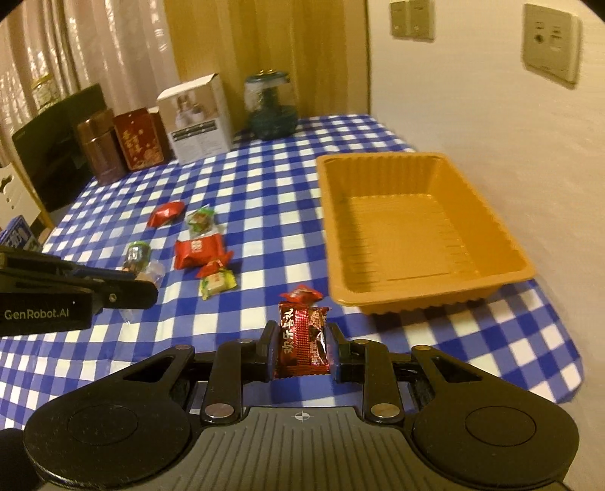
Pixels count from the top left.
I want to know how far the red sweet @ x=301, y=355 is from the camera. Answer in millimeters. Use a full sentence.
In this image, the depth of the red sweet @ x=301, y=355 is roughly 132 millimeters.
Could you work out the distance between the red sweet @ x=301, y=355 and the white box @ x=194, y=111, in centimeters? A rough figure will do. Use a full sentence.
As the crow flies, the red sweet @ x=301, y=355 to the white box @ x=194, y=111 is 60 centimeters.
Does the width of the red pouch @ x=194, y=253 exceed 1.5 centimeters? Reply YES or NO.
YES
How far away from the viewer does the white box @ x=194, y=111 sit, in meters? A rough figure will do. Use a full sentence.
In this image, the depth of the white box @ x=194, y=111 is roughly 0.53 meters.
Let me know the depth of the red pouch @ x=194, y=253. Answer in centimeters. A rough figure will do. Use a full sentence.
The estimated depth of the red pouch @ x=194, y=253 from the camera is 35 centimeters.
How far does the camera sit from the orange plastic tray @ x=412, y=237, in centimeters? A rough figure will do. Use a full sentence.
The camera is separated from the orange plastic tray @ x=412, y=237 by 36 centimeters.
